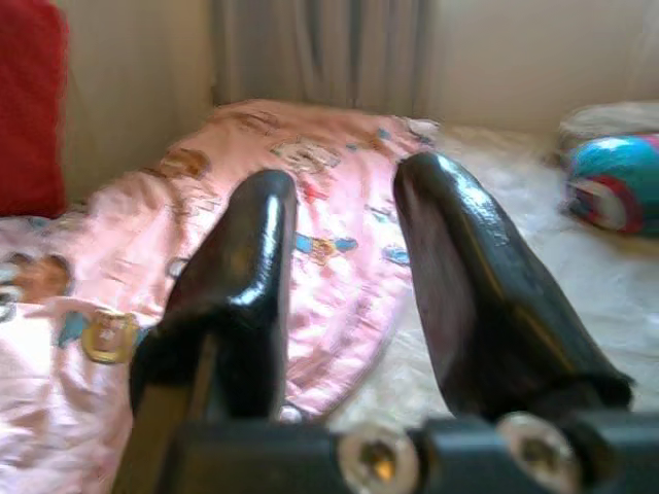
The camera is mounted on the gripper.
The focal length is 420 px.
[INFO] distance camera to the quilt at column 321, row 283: 684mm
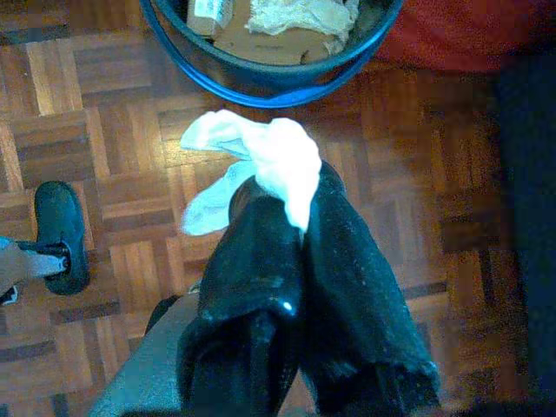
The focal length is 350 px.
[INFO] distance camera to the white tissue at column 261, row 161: 67mm
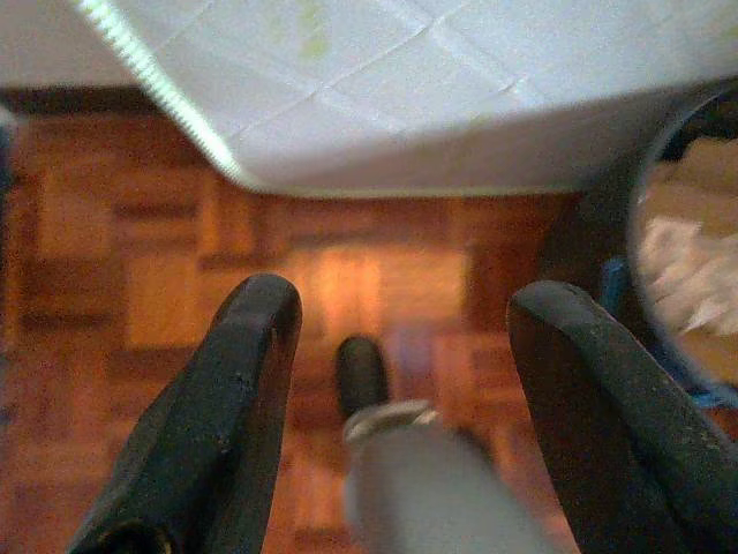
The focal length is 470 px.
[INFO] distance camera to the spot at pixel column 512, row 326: 104mm
